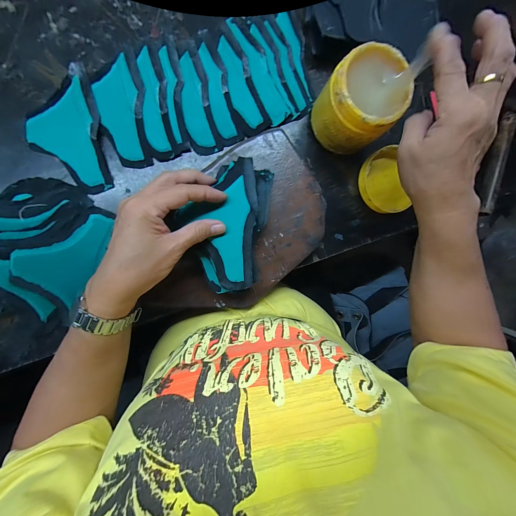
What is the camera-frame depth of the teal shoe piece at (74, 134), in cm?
27.7
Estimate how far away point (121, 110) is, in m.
0.280
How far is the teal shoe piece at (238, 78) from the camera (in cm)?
31.2
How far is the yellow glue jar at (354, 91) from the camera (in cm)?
29.2
